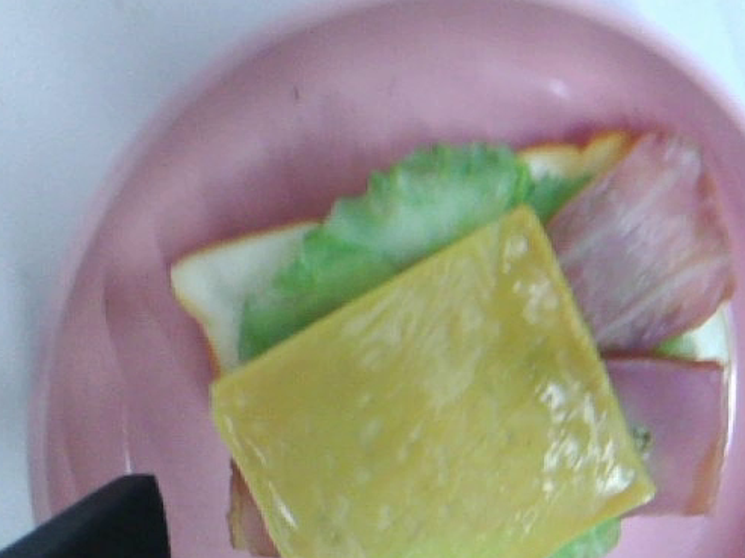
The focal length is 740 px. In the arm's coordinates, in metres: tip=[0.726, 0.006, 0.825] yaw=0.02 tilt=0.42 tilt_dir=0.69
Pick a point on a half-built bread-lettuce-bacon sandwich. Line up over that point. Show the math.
Half-built bread-lettuce-bacon sandwich: pixel (464, 381)
Going straight down, the gripper lands at: (386, 447)
Error right in the image ≈ 0.018 m
Error up in the image ≈ 0.014 m
Image right, in the arm's axes = (cos(yaw), sin(yaw)) = (cos(0.02), sin(0.02)) = (1.000, 0.020)
Image up, in the arm's axes = (-sin(yaw), cos(yaw)) = (-0.020, 1.000)
Move = error right × image right + error up × image up = 0.018 × (1.000, 0.020) + 0.014 × (-0.020, 1.000) = (0.018, 0.014) m
Goal = tip + move = (0.726, 0.006) + (0.018, 0.014) = (0.744, 0.020) m
Distance to move = √(0.018² + 0.014²) = 0.023 m
Already lined up (within 0.02 m)? 0.023 ≥ 0.02, so no
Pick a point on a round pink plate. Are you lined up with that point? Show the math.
Round pink plate: pixel (330, 96)
Going straight down, the gripper lands at: (386, 447)
Error right in the image ≈ -0.007 m
Error up in the image ≈ 0.080 m
Image right, in the arm's axes = (cos(yaw), sin(yaw)) = (cos(0.02), sin(0.02)) = (1.000, 0.020)
Image up, in the arm's axes = (-sin(yaw), cos(yaw)) = (-0.020, 1.000)
Move = error right × image right + error up × image up = -0.007 × (1.000, 0.020) + 0.080 × (-0.020, 1.000) = (-0.009, 0.080) m
Goal = tip + move = (0.726, 0.006) + (-0.009, 0.080) = (0.717, 0.086) m
Distance to move = √((-0.009)² + 0.080²) = 0.081 m
Lined up (within 0.02 m)? 0.081 ≥ 0.02, so no
